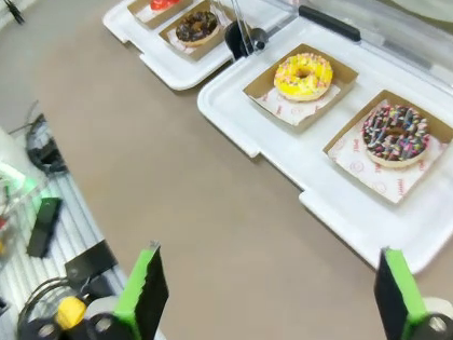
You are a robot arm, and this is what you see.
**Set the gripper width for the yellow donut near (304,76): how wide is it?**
9.0 cm or so.

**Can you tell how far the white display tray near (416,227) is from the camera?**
About 44.8 cm.

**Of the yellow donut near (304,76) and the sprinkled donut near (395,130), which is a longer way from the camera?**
The yellow donut is further away.

